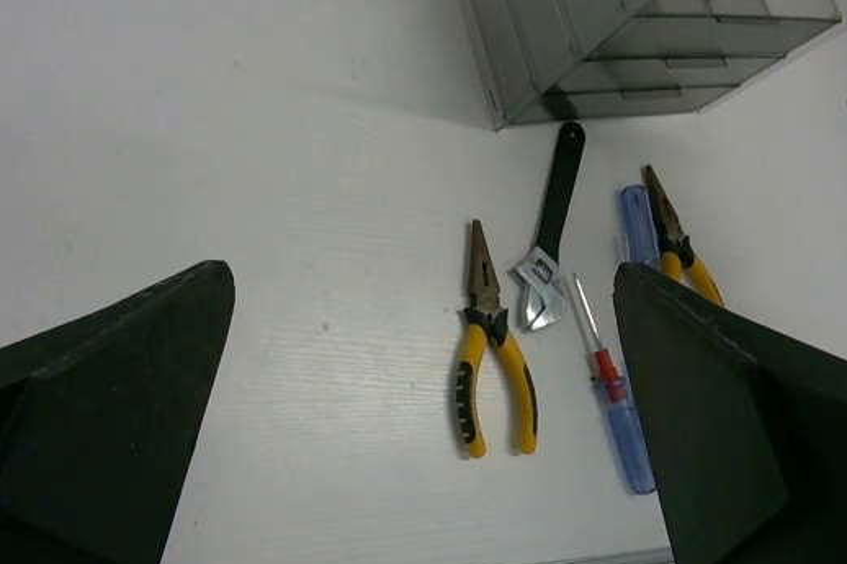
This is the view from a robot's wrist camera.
Which edge should a side-to-side scan start from, left or right, if the screwdriver at 623,419 is meant to come ahead of the pliers at 484,316? Answer: Right.
Switching this landscape shot to portrait by rotating it 90 degrees to the left, is the screwdriver at 623,419 above or below the pliers at 484,316? Answer: Above.
